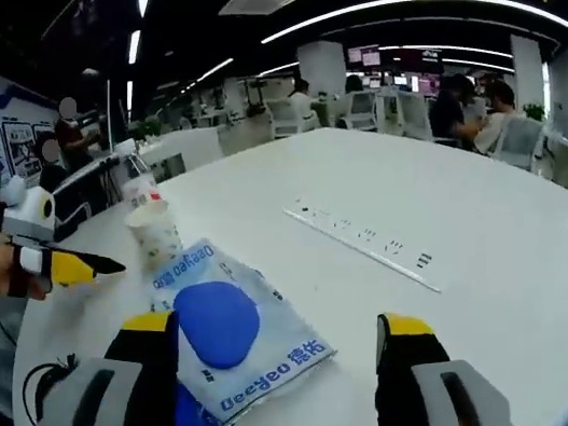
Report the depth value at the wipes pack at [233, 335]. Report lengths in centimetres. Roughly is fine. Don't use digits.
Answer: Seventeen centimetres.
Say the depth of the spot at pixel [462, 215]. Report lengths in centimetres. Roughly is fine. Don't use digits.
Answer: Twenty-eight centimetres.
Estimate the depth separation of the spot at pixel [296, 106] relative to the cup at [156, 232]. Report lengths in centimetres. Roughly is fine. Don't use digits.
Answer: Two hundred thirty-five centimetres.
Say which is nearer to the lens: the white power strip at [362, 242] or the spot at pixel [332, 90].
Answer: The white power strip at [362, 242].
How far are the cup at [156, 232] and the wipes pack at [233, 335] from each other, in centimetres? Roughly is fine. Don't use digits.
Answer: Fifteen centimetres.
